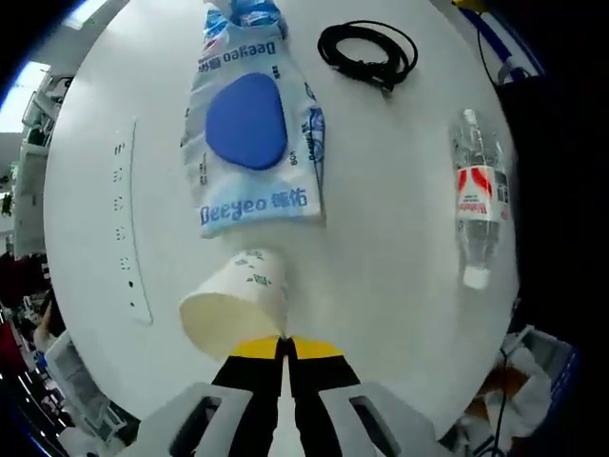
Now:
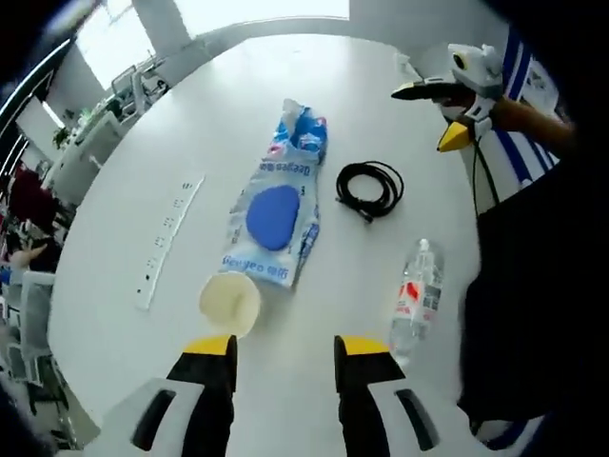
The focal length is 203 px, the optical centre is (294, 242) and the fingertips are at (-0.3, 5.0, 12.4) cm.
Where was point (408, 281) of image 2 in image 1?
[470, 167]
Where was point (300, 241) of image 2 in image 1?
[303, 139]
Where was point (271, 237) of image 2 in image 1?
[257, 151]
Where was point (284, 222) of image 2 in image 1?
[266, 122]
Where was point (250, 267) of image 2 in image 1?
[245, 209]
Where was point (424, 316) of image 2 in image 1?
[502, 214]
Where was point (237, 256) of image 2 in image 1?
[218, 201]
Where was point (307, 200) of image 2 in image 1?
[288, 81]
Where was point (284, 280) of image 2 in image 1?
[307, 207]
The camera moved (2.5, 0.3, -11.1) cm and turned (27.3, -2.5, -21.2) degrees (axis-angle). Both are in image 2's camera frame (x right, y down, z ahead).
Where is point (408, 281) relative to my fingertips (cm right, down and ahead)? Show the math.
In image 1: (470, 167)
Lens distortion: too large to triangulate
Depth: about 25.1 cm
Right of the camera: about 16.2 cm
Down from the camera: about 5.6 cm
From the fingertips = (right, down, depth) - fingertips = (16.2, 5.6, 25.1) - (-0.3, 5.0, 12.4) = (16.5, 0.6, 12.7) cm
Between the fingers? no
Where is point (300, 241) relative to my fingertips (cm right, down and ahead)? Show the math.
In image 1: (303, 139)
Lens distortion: too large to triangulate
Depth: about 29.7 cm
Right of the camera = (x - centre x) * depth / focal length = (300 - 294) * 29.7 / 203 = 0.9 cm
Down from the camera = (y - centre y) * depth / focal length = (241 - 242) * 29.7 / 203 = -0.1 cm
From the fingertips = (right, down, depth) - fingertips = (0.9, -0.1, 29.7) - (-0.3, 5.0, 12.4) = (1.2, -5.1, 17.3) cm
Between the fingers? no
